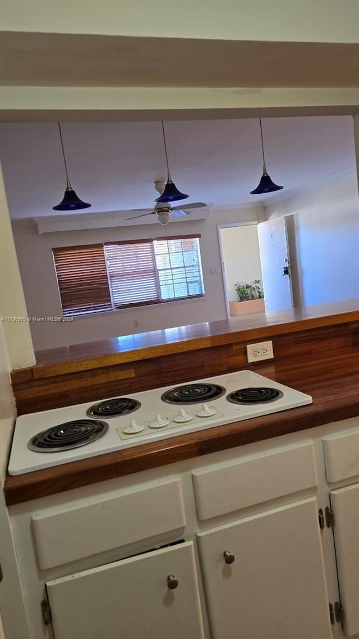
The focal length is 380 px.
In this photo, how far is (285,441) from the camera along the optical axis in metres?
1.07

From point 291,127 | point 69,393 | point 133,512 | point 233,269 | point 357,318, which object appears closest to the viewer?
point 133,512

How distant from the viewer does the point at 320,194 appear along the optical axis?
5.73 meters

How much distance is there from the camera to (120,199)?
525cm

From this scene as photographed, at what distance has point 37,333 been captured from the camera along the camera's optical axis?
6.18 m

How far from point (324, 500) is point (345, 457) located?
14 cm

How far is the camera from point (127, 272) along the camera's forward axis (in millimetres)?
6586

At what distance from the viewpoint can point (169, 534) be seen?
0.98m

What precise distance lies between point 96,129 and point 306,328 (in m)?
2.05

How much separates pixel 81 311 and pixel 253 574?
18.7ft

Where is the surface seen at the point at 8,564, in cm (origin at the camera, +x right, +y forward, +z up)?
(-38, 84, -54)

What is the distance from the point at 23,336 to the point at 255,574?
3.47 ft

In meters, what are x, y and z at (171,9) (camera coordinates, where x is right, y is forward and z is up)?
(-0.02, 1.04, 0.84)

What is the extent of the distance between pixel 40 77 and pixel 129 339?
41.6 inches

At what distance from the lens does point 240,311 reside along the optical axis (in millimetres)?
9164

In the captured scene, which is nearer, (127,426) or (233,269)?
(127,426)

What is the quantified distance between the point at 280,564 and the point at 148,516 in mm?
410

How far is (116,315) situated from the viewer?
6539 mm

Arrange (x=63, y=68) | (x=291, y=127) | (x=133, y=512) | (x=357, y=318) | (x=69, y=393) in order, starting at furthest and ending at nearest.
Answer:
1. (x=291, y=127)
2. (x=357, y=318)
3. (x=69, y=393)
4. (x=63, y=68)
5. (x=133, y=512)

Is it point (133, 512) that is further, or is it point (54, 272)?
point (54, 272)

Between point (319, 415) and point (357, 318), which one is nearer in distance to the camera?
point (319, 415)

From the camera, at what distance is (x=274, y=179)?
5.28 metres

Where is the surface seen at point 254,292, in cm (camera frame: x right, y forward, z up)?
(187, 953, 68)
